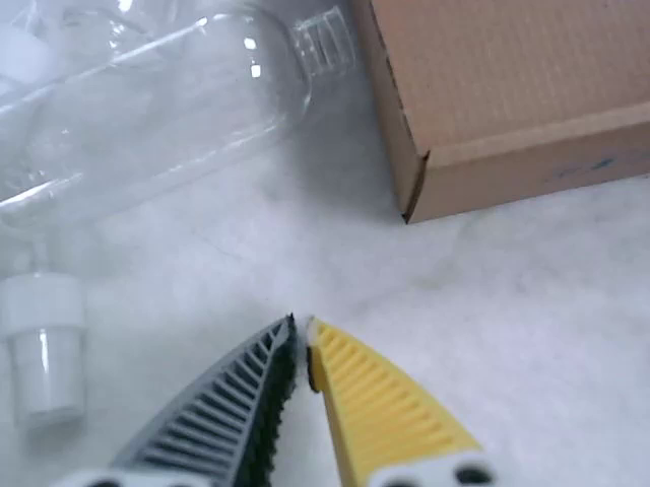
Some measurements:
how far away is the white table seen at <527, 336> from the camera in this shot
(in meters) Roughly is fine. 0.13 meters from the camera.
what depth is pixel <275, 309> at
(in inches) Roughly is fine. Around 6 inches.
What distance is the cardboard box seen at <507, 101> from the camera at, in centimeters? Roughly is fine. Roughly 14 centimeters from the viewpoint.
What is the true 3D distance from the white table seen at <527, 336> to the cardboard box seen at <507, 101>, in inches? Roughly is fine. Somewhere around 3 inches.
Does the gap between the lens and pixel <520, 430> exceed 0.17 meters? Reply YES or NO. NO
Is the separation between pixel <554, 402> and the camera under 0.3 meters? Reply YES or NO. YES
